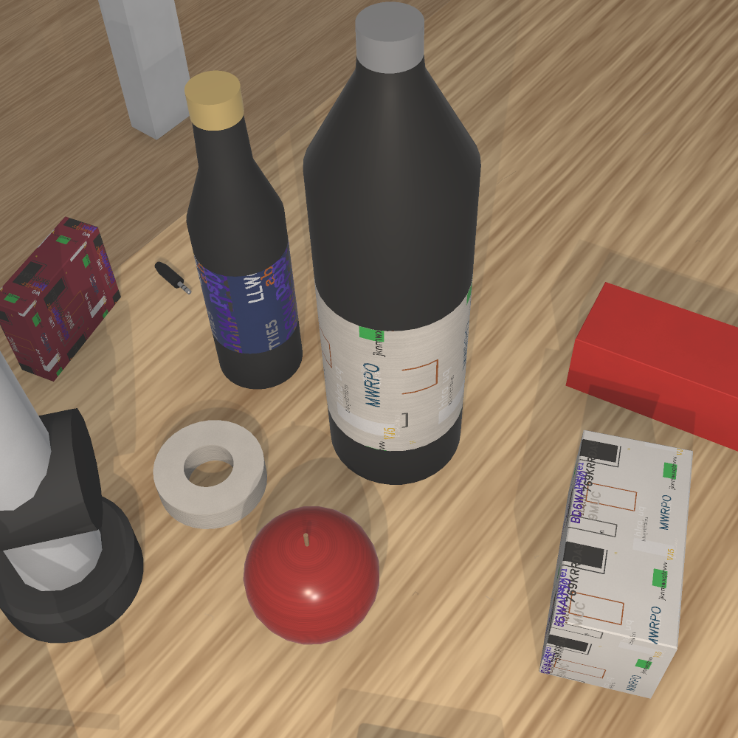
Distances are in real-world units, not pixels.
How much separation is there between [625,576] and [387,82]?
0.926 ft

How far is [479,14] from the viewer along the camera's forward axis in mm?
978

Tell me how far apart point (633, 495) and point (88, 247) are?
401 millimetres

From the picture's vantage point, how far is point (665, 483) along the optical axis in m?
0.567

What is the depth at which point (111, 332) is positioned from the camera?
2.433 ft

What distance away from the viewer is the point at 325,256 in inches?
20.14

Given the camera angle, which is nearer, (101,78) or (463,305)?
(463,305)

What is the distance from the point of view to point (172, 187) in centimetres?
209.2

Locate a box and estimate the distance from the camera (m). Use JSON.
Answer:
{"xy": [620, 565], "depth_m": 0.536}

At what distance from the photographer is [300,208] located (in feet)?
2.681

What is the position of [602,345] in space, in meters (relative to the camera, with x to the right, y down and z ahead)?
(0.152, -0.016, 0.655)

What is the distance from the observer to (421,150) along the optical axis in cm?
46.0

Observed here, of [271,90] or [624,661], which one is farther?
[271,90]

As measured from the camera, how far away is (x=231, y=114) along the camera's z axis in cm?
54.2

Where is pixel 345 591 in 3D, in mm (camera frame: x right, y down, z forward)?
(-13, 120, 545)

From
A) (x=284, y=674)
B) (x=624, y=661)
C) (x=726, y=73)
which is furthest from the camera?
(x=726, y=73)

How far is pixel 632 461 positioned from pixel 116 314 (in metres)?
0.394

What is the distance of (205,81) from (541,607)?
35.7cm
